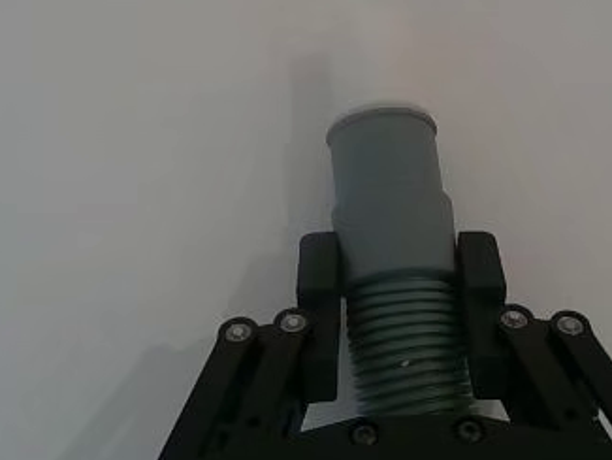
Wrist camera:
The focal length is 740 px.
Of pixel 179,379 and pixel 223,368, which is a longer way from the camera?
pixel 179,379

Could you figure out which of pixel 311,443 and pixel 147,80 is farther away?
pixel 147,80

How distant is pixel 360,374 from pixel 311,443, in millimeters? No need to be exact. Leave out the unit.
43

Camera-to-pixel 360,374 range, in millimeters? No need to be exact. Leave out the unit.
157

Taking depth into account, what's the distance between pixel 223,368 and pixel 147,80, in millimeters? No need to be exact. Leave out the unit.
100

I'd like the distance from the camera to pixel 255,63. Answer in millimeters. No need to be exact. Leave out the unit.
211

